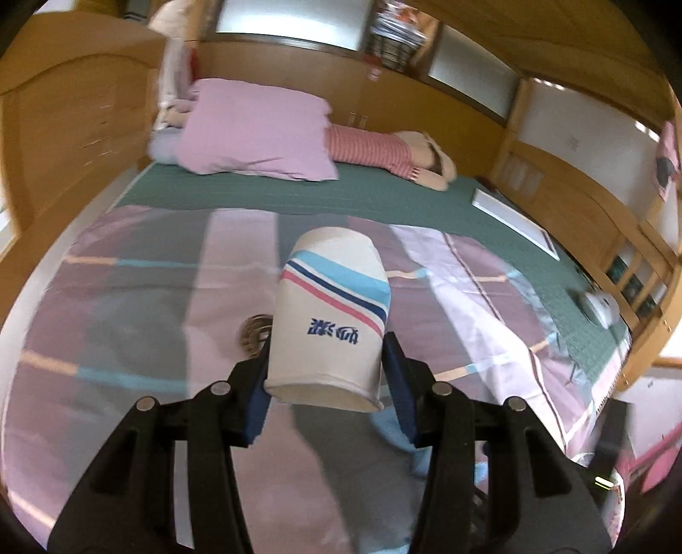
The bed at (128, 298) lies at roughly 284 millimeters from the camera.
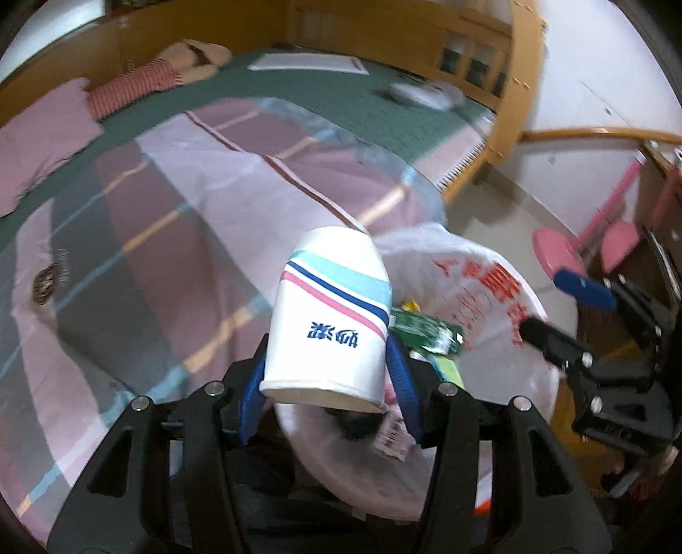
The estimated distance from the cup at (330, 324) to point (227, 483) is 67 millimeters.
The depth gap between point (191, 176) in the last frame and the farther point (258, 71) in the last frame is 422 millimeters.
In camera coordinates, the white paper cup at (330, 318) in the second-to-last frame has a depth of 101 millimeters.
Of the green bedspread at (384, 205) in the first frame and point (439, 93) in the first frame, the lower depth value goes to the green bedspread at (384, 205) in the first frame.
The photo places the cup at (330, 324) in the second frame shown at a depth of 98 millimeters.
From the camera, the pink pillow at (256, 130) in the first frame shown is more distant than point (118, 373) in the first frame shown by 463 millimeters.
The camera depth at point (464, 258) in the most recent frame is 269 millimeters.
